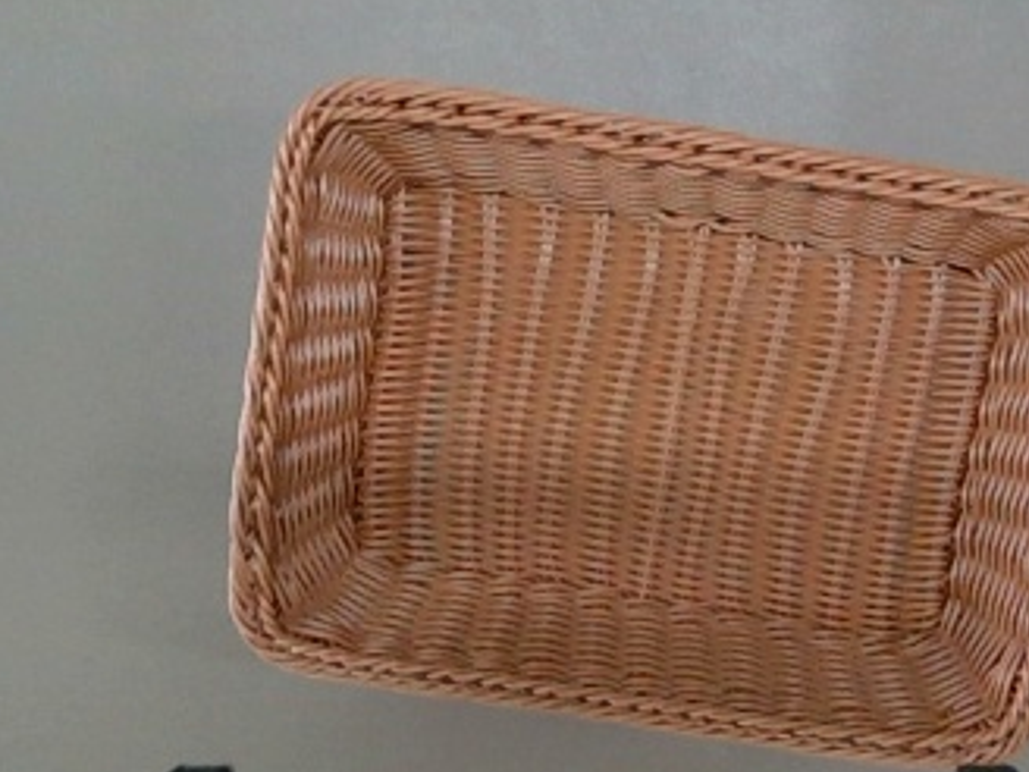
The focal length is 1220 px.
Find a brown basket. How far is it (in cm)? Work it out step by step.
Position in the image: (647, 422)
Endpoints: (624, 718), (713, 134)
Span in the image = sqrt((713 - 624)**2 + (718 - 134)**2) = 591 px
True span ~ 24.9 cm
Distance from the camera = focal length * true span / span in the image = 1220 * 24.9 / 591 = 51.4 cm
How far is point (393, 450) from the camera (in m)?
0.564
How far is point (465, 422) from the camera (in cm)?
56.1
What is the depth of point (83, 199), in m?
0.549
